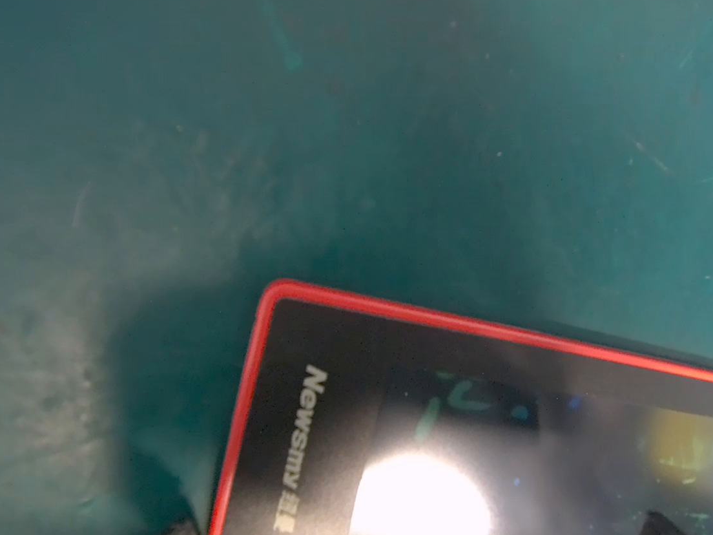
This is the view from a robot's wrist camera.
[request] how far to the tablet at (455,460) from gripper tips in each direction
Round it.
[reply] Right: 1 cm, then up: 0 cm, then forward: 1 cm
